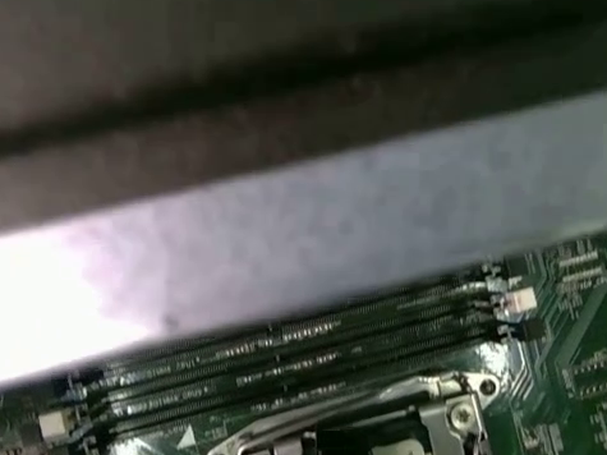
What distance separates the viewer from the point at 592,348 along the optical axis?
0.174 meters

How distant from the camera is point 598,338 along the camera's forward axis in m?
0.174

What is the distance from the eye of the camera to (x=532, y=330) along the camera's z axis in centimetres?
15.6

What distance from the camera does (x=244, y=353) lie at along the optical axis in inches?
6.59

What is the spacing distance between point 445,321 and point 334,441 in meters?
0.057

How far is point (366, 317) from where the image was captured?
0.557 ft

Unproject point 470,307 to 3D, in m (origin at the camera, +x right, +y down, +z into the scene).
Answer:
(0.057, 0.027, 0.170)

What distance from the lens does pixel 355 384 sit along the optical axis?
0.550ft

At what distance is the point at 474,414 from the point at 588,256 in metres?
0.069

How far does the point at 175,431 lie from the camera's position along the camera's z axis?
0.165 meters

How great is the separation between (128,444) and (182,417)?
0.064ft

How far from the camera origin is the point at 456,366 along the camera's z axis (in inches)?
6.70

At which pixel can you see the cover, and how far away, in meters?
(280, 453), 0.160 meters

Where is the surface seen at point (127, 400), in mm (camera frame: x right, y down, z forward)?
(-58, 57, 164)

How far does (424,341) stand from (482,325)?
0.067 ft

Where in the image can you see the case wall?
[293,234]
